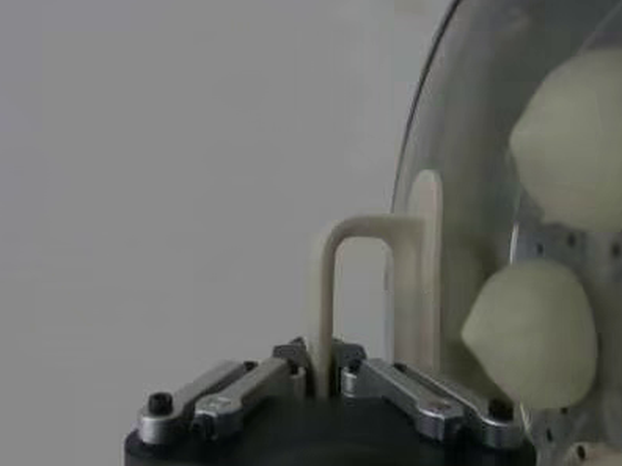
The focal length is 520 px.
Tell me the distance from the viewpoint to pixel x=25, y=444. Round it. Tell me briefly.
Measured from the camera, pixel x=25, y=444 is 19 in away.
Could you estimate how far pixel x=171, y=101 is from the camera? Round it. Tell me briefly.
From the lens, pixel x=171, y=101 is about 20 in away.
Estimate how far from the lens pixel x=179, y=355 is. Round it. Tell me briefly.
From where the picture was taken, pixel x=179, y=355 is about 20 in away.
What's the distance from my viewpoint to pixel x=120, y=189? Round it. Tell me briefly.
Pixel x=120, y=189 lies at roughly 20 in from the camera.
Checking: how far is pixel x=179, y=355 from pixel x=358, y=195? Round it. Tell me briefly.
The Euclidean distance from pixel x=179, y=355 to pixel x=358, y=195 measures 9 in.
